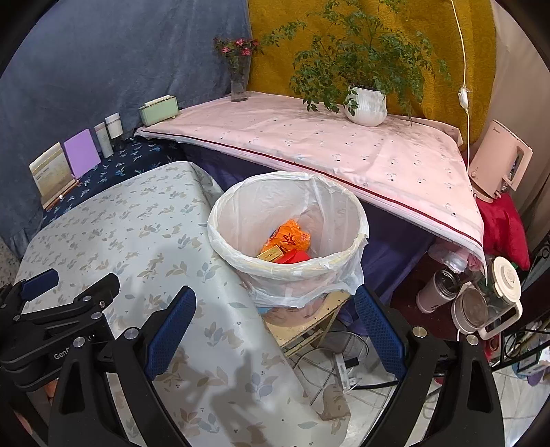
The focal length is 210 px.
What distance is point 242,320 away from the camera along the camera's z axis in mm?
217

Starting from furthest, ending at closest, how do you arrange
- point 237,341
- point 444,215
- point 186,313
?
point 444,215 → point 237,341 → point 186,313

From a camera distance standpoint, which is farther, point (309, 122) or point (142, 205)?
point (309, 122)

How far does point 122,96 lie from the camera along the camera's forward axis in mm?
702

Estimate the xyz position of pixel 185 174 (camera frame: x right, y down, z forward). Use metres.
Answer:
(-0.219, -0.135, 0.468)

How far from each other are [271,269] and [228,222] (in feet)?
0.509

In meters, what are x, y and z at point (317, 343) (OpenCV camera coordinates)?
(0.172, 0.470, 0.791)

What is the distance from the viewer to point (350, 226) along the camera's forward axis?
1.195 feet

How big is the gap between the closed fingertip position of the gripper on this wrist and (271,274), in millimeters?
121

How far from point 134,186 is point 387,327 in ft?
1.908

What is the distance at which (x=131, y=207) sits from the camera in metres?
0.382

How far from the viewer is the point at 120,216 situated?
1.205 feet

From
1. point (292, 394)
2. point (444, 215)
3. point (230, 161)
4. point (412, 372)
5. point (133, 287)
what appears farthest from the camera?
point (230, 161)

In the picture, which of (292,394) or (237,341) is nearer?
(292,394)

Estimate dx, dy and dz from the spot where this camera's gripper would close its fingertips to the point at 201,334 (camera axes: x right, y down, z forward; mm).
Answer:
(-84, 76, 74)

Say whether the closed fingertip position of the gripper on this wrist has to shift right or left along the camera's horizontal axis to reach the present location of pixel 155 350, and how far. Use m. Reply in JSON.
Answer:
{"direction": "left", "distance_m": 0.048}

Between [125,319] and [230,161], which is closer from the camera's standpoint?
[125,319]

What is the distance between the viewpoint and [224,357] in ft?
0.609

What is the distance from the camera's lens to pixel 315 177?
0.406 meters

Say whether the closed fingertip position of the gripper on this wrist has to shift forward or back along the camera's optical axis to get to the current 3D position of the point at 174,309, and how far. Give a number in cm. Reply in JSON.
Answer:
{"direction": "back", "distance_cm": 4.4}

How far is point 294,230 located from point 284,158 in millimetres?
159

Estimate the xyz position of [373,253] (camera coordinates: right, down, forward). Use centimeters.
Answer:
(30.8, 7.2, 63.0)

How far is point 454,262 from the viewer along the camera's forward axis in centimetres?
28.2

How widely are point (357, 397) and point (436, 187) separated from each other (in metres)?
0.835

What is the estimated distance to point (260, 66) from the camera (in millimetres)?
962

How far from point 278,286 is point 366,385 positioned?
79.9 cm

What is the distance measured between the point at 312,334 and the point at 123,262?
23.79 inches
